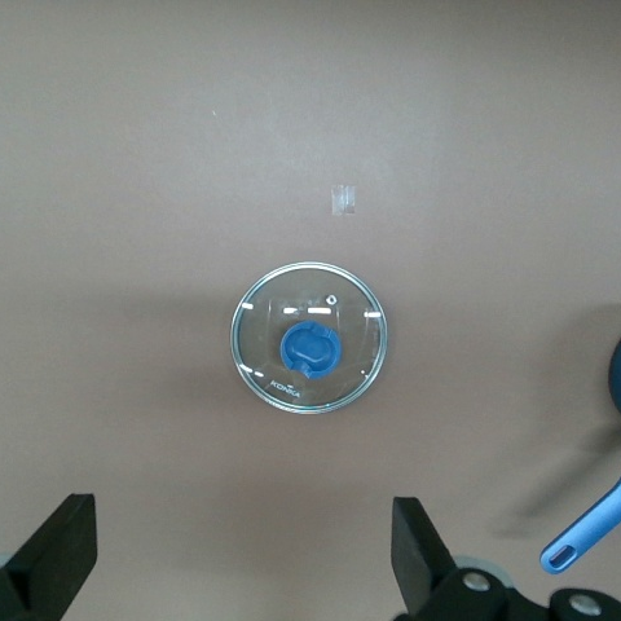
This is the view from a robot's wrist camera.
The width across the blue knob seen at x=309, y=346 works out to 62 mm.
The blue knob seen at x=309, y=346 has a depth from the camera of 508 mm.
